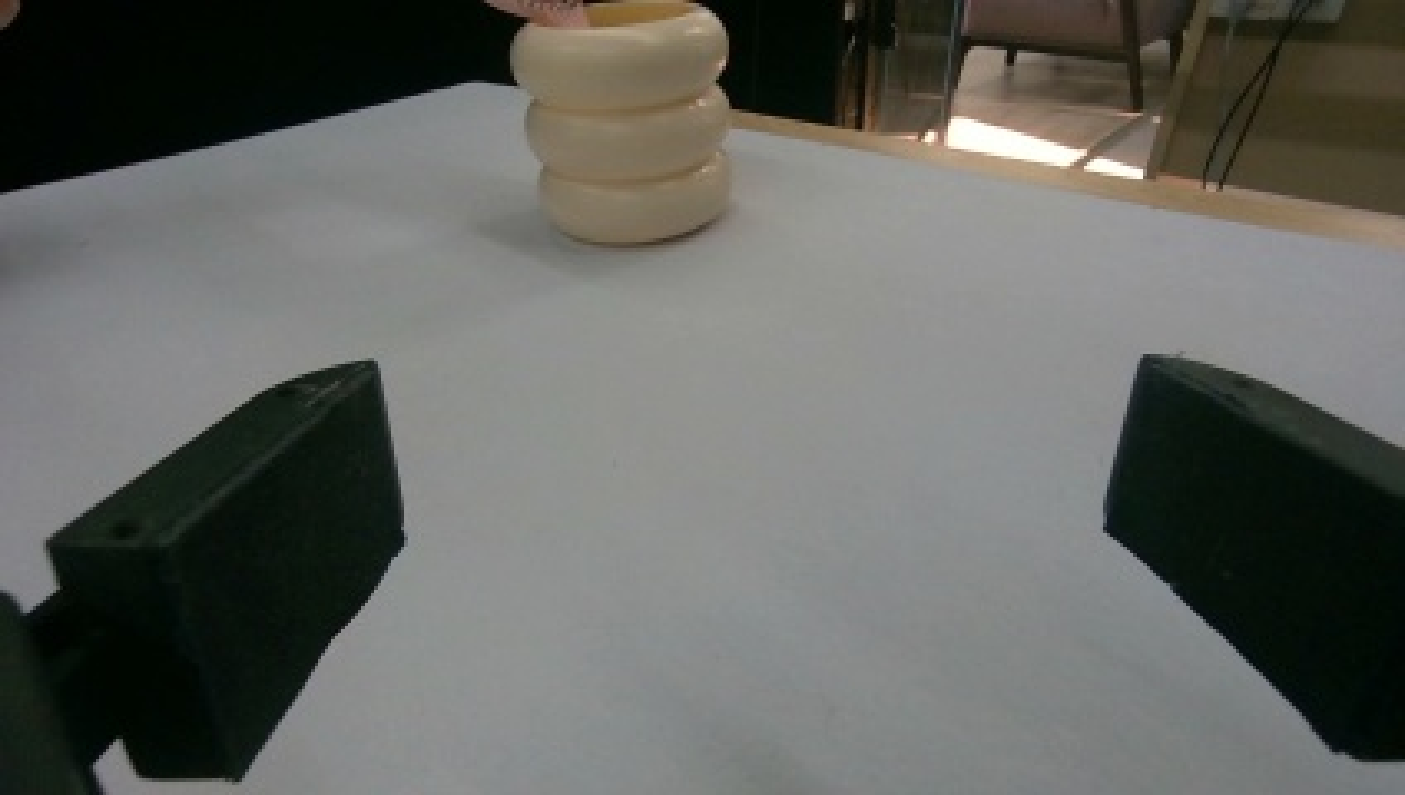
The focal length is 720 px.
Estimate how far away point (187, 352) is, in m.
0.301
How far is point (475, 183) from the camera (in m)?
0.454
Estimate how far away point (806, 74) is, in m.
1.497
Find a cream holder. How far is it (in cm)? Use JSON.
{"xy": [631, 110], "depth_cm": 32.4}
